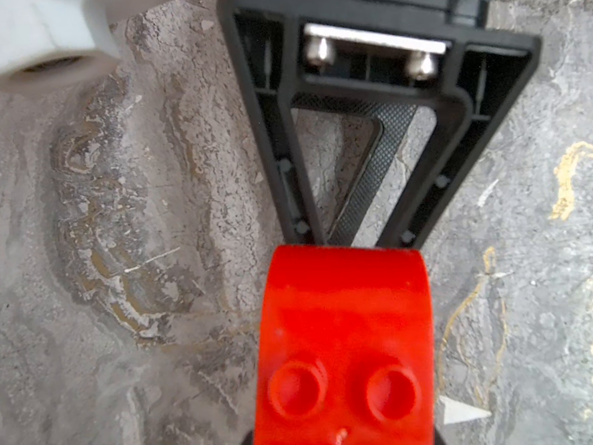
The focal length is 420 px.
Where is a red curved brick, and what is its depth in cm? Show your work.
Position in the image: (345, 340)
Edge pixels: (257, 399), (433, 408)
Span in the image = sqrt((433 - 257)^2 + (408 - 399)^2) = 176 px
True span: about 3.0 cm
Depth = focal length * true span / span in the image = 420 * 3.0 / 176 = 7.2 cm
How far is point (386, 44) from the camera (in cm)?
8.1
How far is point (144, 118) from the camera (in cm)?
19.6
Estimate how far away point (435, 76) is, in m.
0.087
